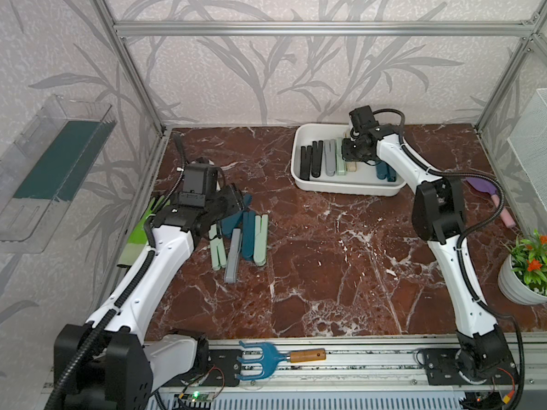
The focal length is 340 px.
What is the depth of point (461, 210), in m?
0.68
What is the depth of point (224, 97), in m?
1.17
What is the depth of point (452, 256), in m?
0.68
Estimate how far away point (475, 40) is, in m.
1.02
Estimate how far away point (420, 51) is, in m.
1.05
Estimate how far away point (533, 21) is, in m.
0.94
